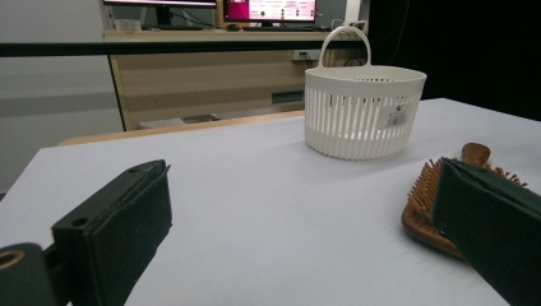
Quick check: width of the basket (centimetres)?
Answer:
14.0
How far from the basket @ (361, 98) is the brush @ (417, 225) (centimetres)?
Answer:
15.1
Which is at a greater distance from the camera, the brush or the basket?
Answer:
basket
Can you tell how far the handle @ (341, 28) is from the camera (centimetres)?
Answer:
37.5
